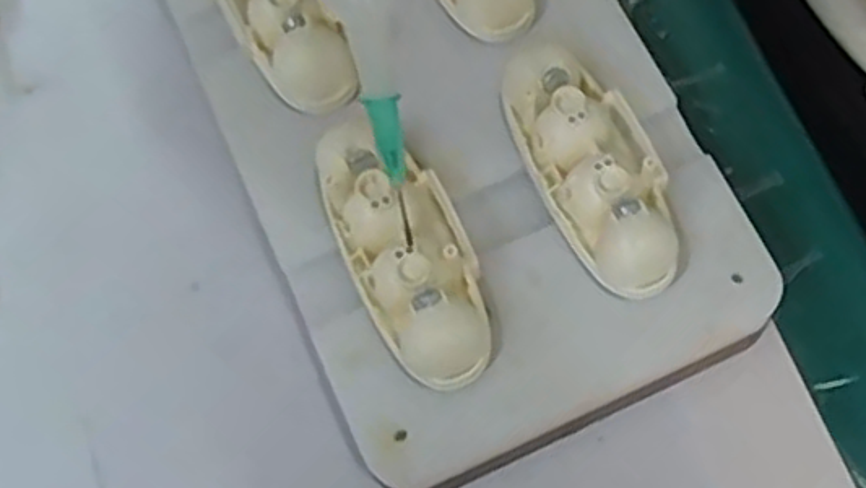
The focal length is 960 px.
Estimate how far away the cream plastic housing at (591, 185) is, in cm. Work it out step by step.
Endpoints: (529, 47), (662, 291)
Actual size ≈ 6.2 cm
Size in the image = sqrt((662 - 529)^2 + (291 - 47)^2) = 278 px
Distance from the camera = focal length * actual size / size in the image = 960 * 6.2 / 278 = 21.4 cm
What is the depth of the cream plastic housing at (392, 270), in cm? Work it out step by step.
Endpoints: (342, 122), (471, 382)
Actual size ≈ 6.2 cm
Size in the image = sqrt((471 - 342)^2 + (382 - 122)^2) = 290 px
Distance from the camera = focal length * actual size / size in the image = 960 * 6.2 / 290 = 20.5 cm
